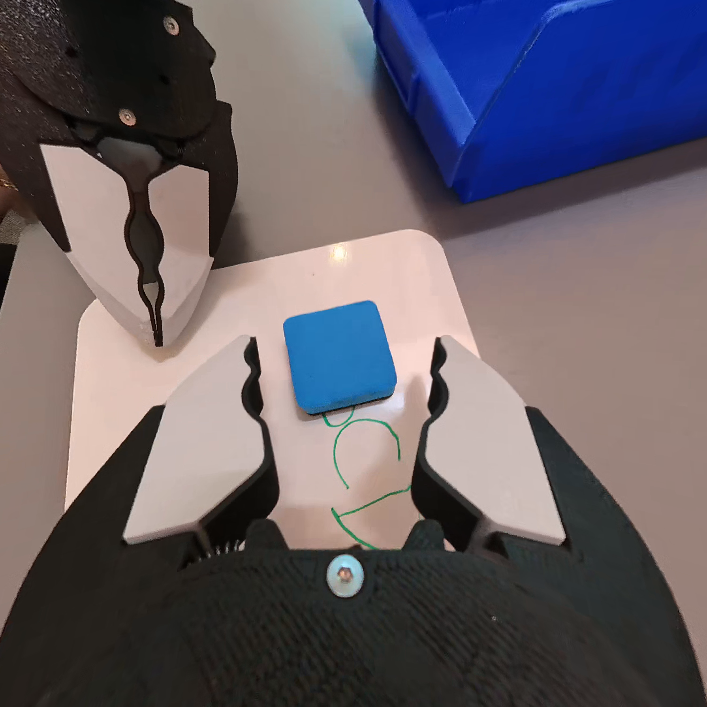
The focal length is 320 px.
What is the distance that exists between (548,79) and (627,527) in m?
0.16

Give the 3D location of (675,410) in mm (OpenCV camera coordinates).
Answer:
(163, 29, 165)

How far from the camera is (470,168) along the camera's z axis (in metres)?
0.17

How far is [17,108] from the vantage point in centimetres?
11.7

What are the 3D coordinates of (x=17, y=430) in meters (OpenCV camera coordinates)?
(-0.192, 0.044, 0.176)

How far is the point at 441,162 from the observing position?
183mm

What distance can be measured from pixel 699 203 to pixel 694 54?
95 mm

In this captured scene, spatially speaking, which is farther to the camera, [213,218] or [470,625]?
[213,218]

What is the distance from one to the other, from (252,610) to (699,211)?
0.30 meters

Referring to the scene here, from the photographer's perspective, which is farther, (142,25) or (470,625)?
(142,25)

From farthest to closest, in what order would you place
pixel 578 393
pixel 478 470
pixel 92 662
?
pixel 578 393
pixel 478 470
pixel 92 662

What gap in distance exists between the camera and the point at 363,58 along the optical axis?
257 mm

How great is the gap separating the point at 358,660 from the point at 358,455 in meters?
0.12

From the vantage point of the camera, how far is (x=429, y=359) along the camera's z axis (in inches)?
7.02

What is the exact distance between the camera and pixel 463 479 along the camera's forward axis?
2.74 inches

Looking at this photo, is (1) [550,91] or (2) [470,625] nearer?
(2) [470,625]

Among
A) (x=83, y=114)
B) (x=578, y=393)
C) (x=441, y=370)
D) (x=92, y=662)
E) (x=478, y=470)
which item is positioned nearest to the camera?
(x=92, y=662)

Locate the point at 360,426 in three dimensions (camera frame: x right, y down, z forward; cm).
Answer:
(0.4, 3.9, 16.8)

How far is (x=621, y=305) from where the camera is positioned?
0.18 meters

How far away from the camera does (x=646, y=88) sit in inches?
6.09

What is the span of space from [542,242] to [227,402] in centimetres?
20.4

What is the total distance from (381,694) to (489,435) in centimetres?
5.6

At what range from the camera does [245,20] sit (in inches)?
10.99
